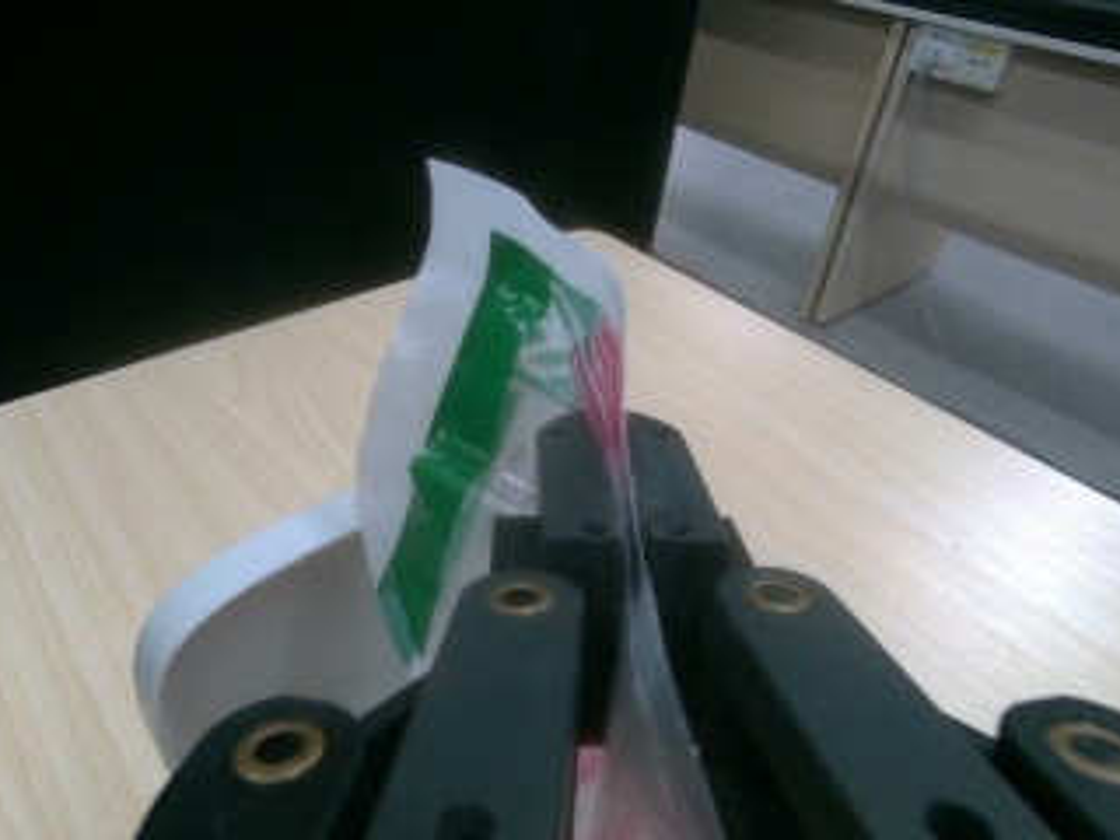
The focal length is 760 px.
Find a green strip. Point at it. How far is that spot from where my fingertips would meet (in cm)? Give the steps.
Where the fingertips would meet: pixel (590, 479), depth ≈ 11.2 cm
Green strip: pixel (463, 446), depth ≈ 12.6 cm
Forward = object depth − fingertip depth = 12.6 − 11.2 = 1.4 cm
Right of the fingertips ≈ -2.0 cm
Down from the fingertips ≈ -0.4 cm
Straight-line distance = √(forward² + right² + down²) = √(1.4² + (-2.0)² + (-0.4)²) = 2.5 cm
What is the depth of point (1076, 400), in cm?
176.2
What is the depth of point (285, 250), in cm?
67.8
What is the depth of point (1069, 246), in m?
1.46
